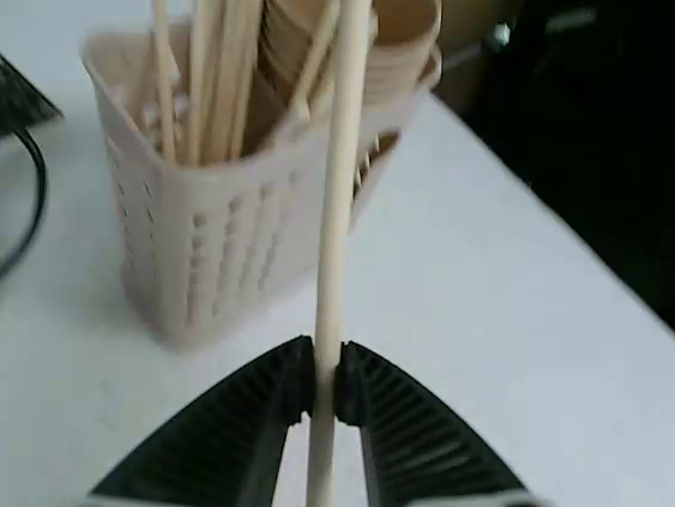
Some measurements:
Q1. Estimate how far from the lens the spot at (220, 456) is. I need it in inches.
A1. I'd estimate 3.6 inches.

Q2. Find the distance between the spot at (445, 85) and the spot at (458, 32). I need it in inches.
A2. My estimate is 5.8 inches.

Q3. What depth would a depth sensor at the camera report for the spot at (32, 44)? I need it in inches.
A3. Somewhere near 15.9 inches.

Q4. distance from camera to the spot at (114, 411)? I need it in inches.
A4. Estimated at 11.6 inches.

Q5. Nearer to camera: the spot at (458, 32), or the spot at (2, 459)?
A5. That's the spot at (2, 459).

